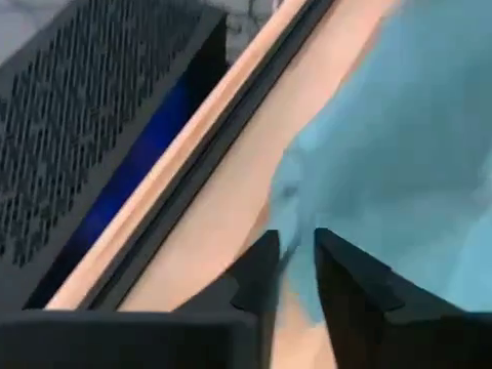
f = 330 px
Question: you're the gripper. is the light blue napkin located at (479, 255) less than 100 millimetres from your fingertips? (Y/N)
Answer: N

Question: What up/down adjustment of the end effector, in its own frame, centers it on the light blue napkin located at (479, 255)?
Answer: 77 millimetres down

